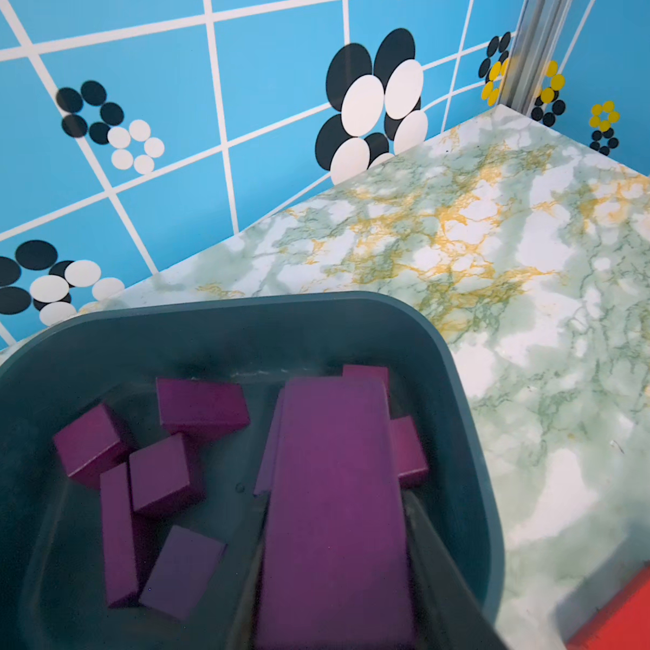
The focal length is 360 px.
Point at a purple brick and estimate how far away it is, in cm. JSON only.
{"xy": [334, 578], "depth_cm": 7.0}
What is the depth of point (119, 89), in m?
0.244
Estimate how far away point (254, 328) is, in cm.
22.3
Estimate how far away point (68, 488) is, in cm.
21.6
